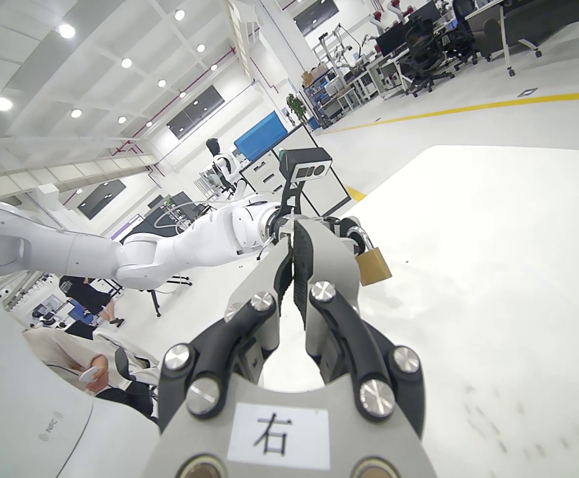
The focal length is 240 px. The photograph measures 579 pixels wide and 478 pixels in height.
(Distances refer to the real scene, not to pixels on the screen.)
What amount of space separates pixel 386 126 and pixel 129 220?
606.7 centimetres

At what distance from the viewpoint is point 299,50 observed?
4397 millimetres

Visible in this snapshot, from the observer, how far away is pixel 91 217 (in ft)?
18.434

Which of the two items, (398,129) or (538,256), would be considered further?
(398,129)

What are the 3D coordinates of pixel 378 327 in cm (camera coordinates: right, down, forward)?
(12.4, 12.0, 31.8)

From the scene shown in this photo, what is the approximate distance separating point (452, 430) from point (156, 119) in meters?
7.106

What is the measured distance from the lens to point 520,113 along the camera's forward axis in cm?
172.1

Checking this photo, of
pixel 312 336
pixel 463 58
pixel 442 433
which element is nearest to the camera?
pixel 312 336

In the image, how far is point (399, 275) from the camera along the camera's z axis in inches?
14.14

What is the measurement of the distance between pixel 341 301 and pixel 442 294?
27.6 centimetres

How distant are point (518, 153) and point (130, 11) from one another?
15.476 feet

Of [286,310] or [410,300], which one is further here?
[286,310]

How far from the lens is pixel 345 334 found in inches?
2.92

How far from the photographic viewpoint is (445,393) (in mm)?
216

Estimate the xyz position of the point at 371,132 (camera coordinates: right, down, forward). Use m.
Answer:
(1.383, -1.736, 3.828)

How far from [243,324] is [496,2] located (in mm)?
3651

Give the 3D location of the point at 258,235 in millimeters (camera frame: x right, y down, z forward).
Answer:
(-45, -6, 390)

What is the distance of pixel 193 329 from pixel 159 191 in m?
4.683

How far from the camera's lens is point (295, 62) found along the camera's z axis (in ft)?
14.665

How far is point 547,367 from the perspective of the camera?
179 millimetres

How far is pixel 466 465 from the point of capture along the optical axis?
169 millimetres

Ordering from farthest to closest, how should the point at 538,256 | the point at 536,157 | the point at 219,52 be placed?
the point at 219,52 > the point at 536,157 > the point at 538,256

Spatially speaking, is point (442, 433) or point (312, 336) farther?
point (442, 433)
